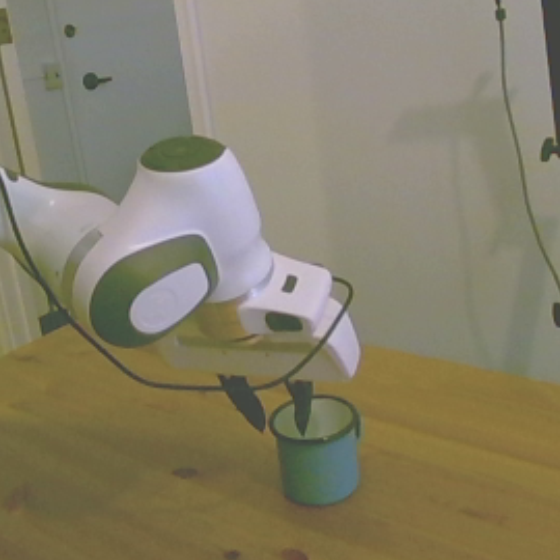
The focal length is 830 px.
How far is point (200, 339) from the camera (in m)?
0.786
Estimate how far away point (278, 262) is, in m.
0.742
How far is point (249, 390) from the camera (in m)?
0.827
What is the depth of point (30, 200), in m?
0.682
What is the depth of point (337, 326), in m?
0.725
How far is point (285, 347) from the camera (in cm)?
75.2
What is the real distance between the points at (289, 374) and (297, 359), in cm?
2.5
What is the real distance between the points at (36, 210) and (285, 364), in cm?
26.5
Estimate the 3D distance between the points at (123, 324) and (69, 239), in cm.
8.8
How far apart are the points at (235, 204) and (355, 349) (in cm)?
19.1
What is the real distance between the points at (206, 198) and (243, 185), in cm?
4.0
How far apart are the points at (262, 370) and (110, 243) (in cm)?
22.8
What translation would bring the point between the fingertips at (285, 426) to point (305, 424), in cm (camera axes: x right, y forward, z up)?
2.0, -2.8, 1.0
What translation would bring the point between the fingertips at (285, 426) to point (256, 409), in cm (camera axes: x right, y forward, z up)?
-3.0, -1.6, 2.1
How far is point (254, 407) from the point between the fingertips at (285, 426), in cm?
4.6
